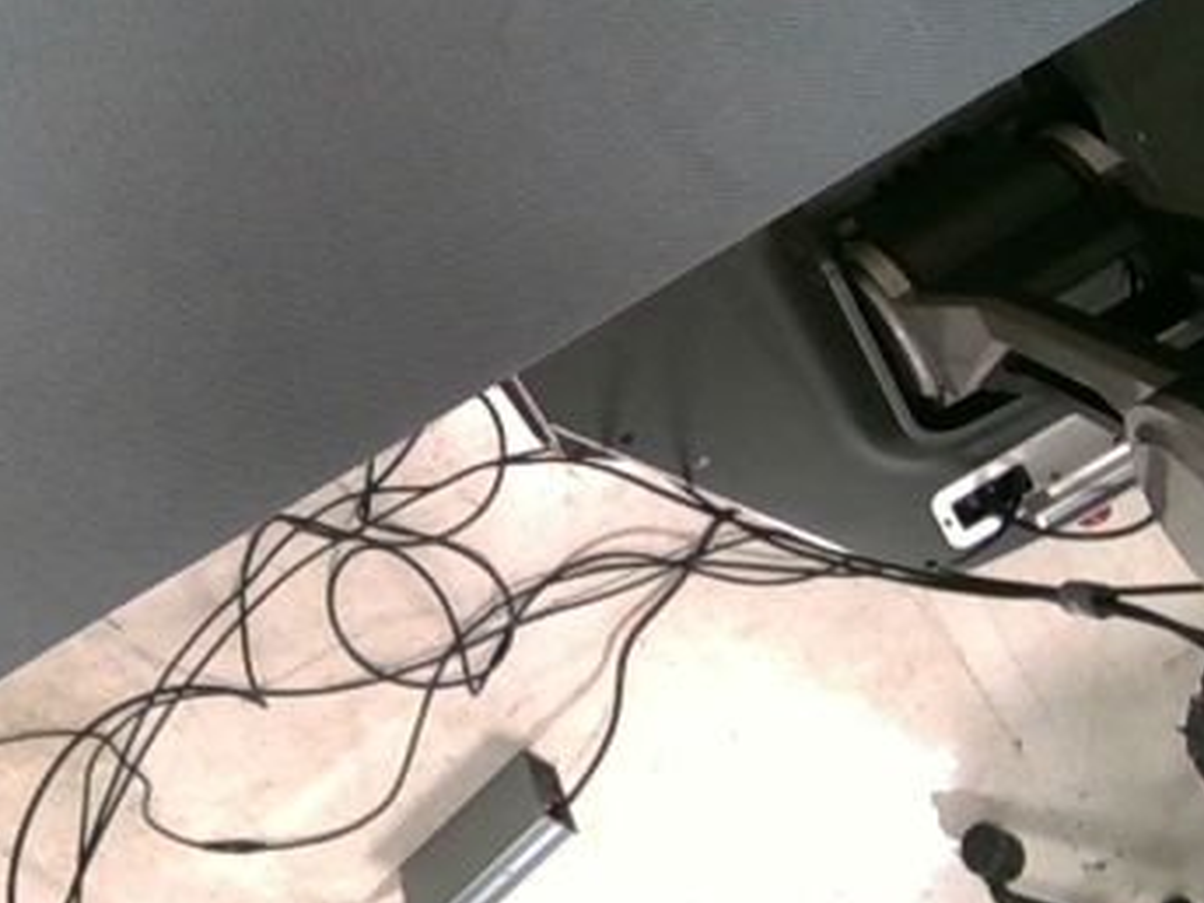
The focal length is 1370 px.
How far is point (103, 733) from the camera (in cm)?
137.5
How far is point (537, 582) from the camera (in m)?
1.372
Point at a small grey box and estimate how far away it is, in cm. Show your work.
Location: (484, 852)
Edges: (445, 819), (512, 886)
Size in the image = √((512 - 445)² + (886 - 819)²) = 95 px
Actual size ≈ 10.4 cm
Distance from the camera = focal length · actual size / size in the image = 1370 · 10.4 / 95 = 150.0 cm
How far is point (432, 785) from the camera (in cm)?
146.9
